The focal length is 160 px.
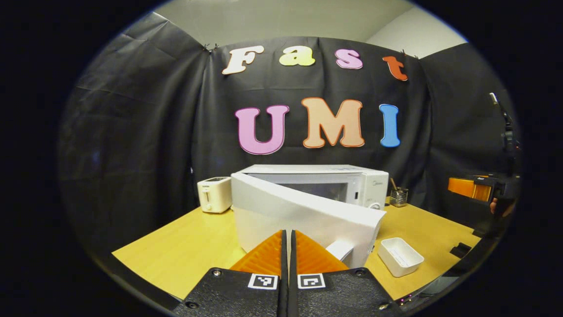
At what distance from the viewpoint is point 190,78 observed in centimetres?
79.0

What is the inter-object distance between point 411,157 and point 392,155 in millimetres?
158

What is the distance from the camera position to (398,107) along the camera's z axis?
2.340ft

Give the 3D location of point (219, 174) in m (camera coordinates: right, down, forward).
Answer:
(-0.371, 0.104, 0.880)

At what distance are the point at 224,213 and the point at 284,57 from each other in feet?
3.476

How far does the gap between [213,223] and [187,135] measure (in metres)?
0.617

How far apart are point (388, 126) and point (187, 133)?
118.7cm

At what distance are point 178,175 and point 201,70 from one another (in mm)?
861

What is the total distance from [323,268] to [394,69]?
48.16 inches

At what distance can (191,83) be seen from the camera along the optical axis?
0.807 meters

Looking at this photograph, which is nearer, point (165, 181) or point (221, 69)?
point (165, 181)

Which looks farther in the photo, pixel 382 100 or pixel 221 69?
pixel 221 69

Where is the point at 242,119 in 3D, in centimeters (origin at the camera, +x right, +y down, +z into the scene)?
(-21.6, -24.4, 82.5)

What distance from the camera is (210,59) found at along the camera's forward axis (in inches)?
35.85

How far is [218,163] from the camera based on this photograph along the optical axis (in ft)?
2.861

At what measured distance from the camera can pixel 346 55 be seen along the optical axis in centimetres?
75.2

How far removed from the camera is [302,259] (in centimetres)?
8.9

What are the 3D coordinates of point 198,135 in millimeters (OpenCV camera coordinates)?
(-508, -160, 862)

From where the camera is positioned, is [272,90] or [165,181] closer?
[165,181]

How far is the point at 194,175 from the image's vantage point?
0.868m

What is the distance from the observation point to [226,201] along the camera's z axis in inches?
27.66
